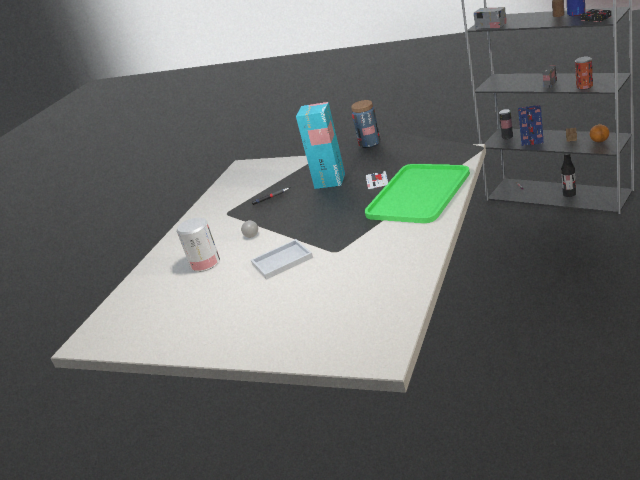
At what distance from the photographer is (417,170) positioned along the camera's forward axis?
188.7 cm

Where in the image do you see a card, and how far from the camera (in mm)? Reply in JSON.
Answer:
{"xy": [376, 180], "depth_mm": 1897}

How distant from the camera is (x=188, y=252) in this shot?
1.67 metres

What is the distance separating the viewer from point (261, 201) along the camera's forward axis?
1.94m

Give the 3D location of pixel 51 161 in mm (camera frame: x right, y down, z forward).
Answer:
(-2099, -614, 5617)

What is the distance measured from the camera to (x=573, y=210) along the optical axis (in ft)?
10.81

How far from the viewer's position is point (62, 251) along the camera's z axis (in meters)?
4.16

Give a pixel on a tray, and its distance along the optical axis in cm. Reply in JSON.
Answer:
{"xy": [418, 193], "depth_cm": 177.6}

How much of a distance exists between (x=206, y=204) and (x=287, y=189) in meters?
0.24

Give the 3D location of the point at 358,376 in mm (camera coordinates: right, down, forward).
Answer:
(67, 238, 1254)

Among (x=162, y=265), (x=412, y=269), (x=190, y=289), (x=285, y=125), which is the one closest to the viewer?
(x=412, y=269)

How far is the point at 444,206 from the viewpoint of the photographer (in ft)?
5.53

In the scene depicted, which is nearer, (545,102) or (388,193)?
(388,193)

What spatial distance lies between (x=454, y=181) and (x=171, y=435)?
147.3 cm

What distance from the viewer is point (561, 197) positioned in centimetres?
340.2

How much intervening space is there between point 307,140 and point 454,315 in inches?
49.20

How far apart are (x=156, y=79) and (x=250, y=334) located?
6.08 metres

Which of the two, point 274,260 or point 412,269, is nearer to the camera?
point 412,269

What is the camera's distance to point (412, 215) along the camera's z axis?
1.69 m
